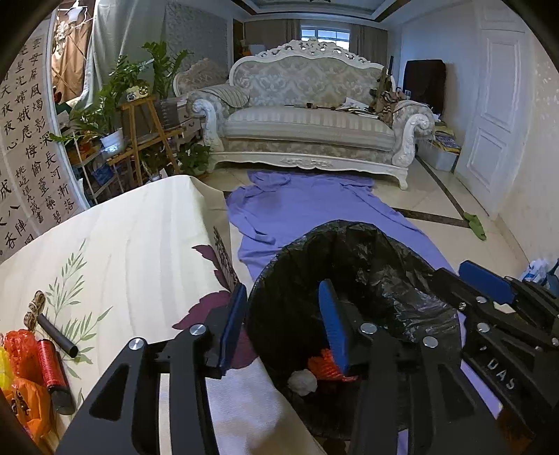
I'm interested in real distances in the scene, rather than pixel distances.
I want to know how far the spot at pixel (294, 137) is from the spot at pixel (432, 103). Tell me briefly. I get 95.1 in.
What distance separates the spot at pixel (463, 232) from the camera? Tell me briefly. About 45.0 in from the camera.
Is the spot at pixel (432, 103) at a shallower depth than the spot at pixel (294, 137)? Yes or no? no
